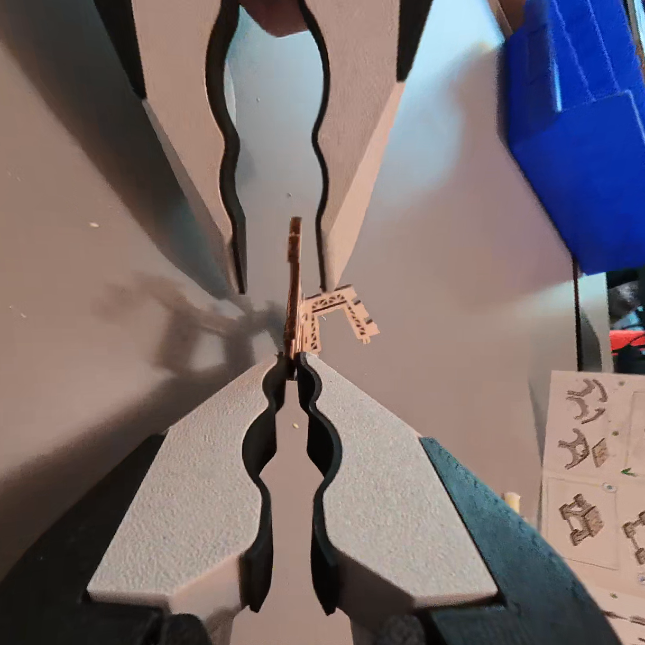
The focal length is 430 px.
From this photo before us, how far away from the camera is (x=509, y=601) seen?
59 millimetres

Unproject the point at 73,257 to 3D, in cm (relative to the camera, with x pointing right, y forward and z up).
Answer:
(-7.5, 12.8, 1.8)

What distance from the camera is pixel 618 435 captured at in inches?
13.91

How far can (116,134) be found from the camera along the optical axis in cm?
15.2

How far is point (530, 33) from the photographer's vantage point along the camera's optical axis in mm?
547

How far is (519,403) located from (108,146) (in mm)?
346

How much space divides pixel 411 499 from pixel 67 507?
9.2cm

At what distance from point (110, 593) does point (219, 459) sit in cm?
3.2

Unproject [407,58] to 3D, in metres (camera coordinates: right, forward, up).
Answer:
(0.022, 0.128, 0.067)

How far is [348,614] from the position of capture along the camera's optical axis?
0.220 ft

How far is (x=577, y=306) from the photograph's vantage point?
59.0cm

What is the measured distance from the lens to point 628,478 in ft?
1.134

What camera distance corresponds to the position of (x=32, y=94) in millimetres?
135

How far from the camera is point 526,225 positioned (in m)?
0.494

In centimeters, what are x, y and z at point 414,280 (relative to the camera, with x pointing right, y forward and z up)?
(5.7, 28.2, 2.2)

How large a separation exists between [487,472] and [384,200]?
7.64 inches
